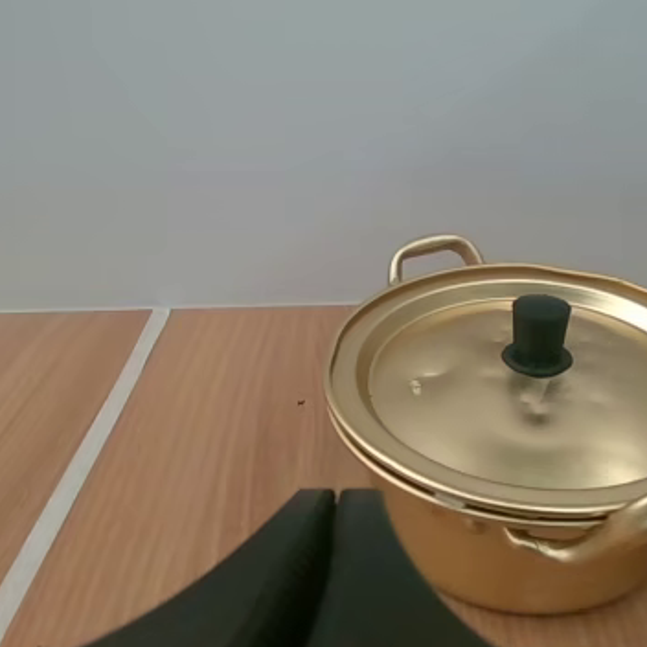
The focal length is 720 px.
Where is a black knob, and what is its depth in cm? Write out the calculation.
Location: (539, 353)
Opposite edges: (537, 295), (537, 375)
Size in pixels = 375 - 295 = 80 px
Actual size ≈ 3.2 cm
Distance from the camera = focal length * actual size / size in pixels = 720 * 3.2 / 80 = 28.8 cm
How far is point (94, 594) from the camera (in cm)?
28.3
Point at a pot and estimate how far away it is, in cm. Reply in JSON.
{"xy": [543, 418], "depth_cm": 25.9}
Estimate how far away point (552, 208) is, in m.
0.469
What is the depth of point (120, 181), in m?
0.447
